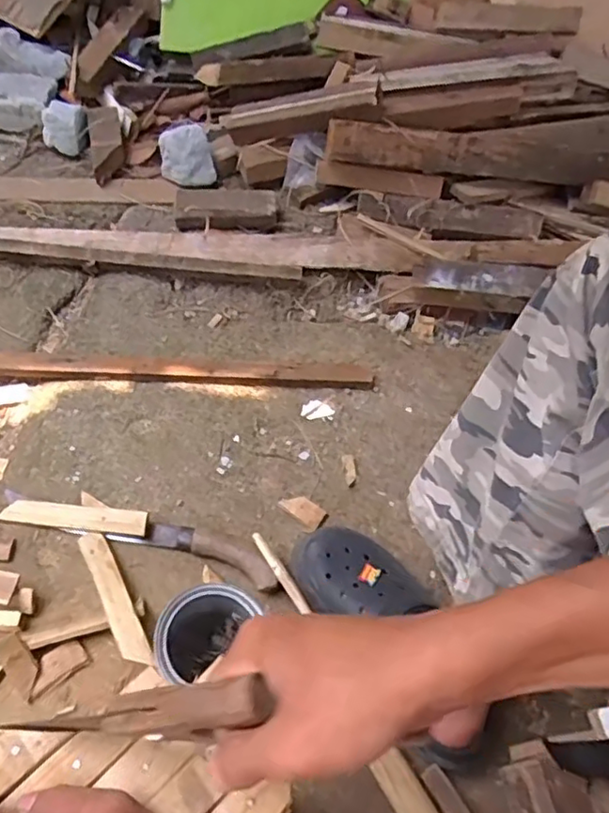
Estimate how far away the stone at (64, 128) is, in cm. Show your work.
Opposite edges: (64, 101), (64, 156)
True size ≈ 10.3 cm
Size in the image = 156 - 101 = 55 px
Focal length ≈ 620 px
Distance = focal length * true size / size in the image = 620 * 10.3 / 55 = 116.1 cm
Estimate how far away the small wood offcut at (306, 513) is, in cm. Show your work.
Opposite edges: (283, 499), (317, 528)
True size ≈ 5.7 cm
Size in the image = sqrt((317 - 283)^2 + (528 - 499)^2) = 45 px
Distance = focal length * true size / size in the image = 620 * 5.7 / 45 = 78.5 cm
